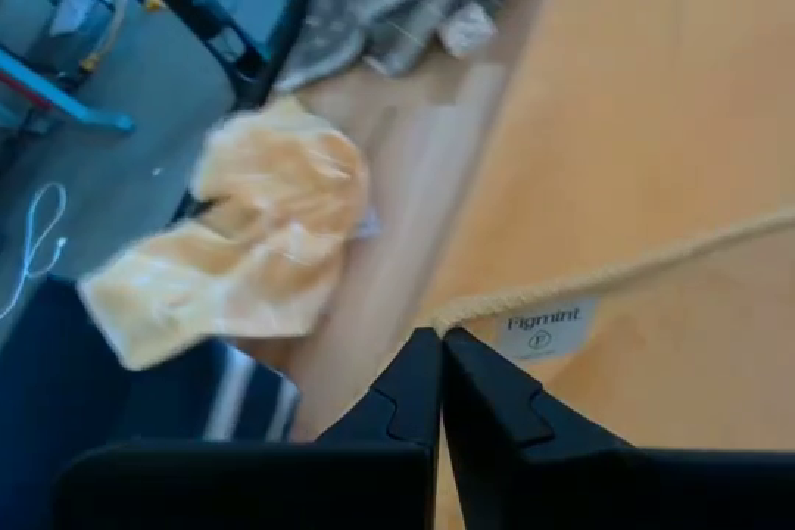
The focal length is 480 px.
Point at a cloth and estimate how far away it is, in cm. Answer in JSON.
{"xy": [231, 277], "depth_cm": 37.8}
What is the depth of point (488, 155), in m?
0.459
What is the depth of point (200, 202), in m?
0.572
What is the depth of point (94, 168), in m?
2.292
